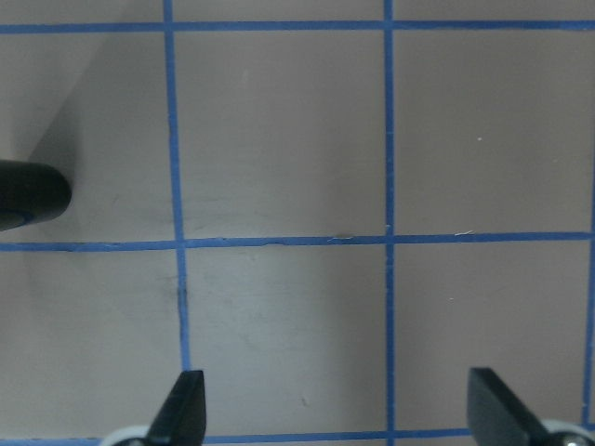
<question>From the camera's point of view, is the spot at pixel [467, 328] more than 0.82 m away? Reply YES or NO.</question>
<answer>NO.</answer>
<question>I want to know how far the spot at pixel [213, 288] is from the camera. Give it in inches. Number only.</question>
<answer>19.6</answer>
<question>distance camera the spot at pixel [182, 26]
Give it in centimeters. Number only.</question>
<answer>46.8</answer>
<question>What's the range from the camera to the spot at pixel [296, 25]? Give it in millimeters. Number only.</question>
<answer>470</answer>
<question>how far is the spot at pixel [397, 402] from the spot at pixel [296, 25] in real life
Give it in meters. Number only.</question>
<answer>0.451</answer>
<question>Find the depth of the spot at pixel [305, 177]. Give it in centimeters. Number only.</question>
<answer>48.7</answer>
